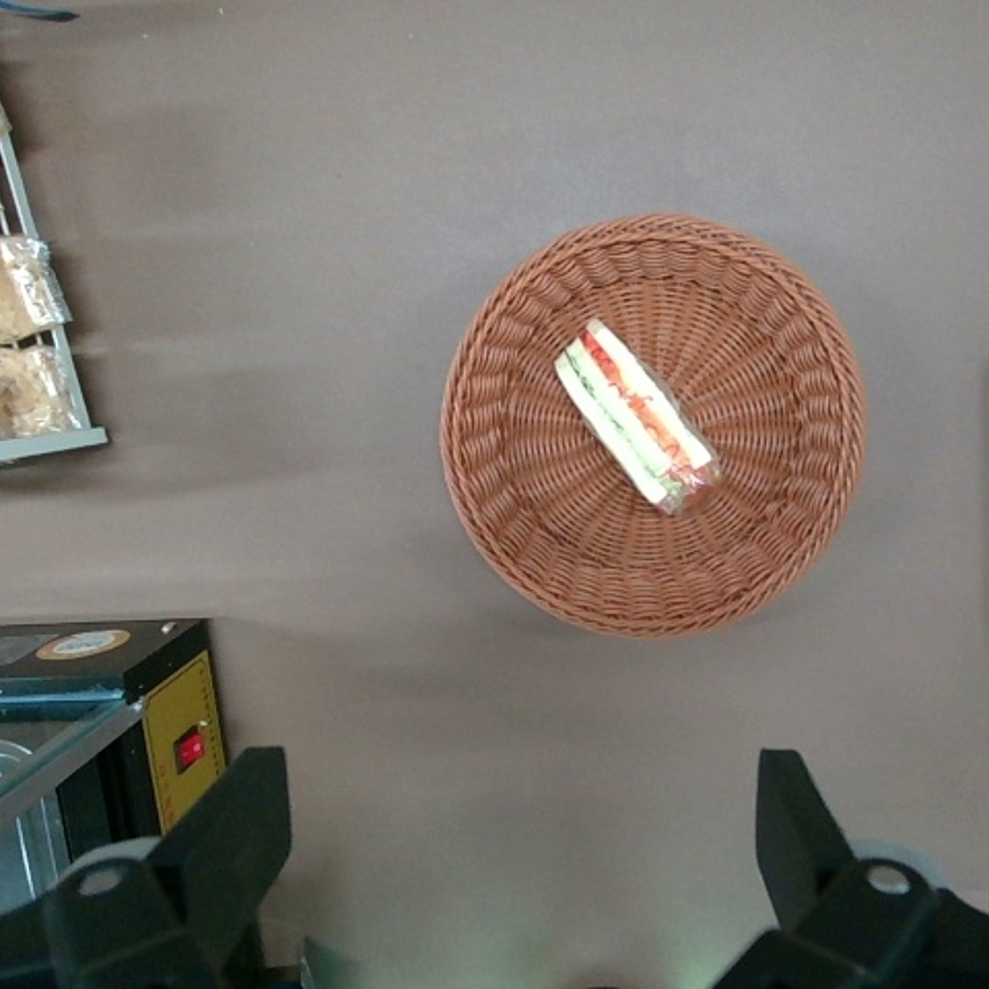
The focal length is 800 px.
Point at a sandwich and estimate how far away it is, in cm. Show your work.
Pixel: (635, 419)
Edge pixels: (602, 440), (666, 391)
Apparent size = √((666 - 602)² + (440 - 391)²) = 81 px
Actual size ≈ 5.1 cm
Distance = focal length × actual size / apparent size = 800 × 5.1 / 81 = 50.4 cm
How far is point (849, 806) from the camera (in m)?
0.663
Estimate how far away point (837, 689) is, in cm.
64.3
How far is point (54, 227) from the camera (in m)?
0.592
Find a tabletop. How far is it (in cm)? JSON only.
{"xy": [544, 124], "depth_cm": 56.8}
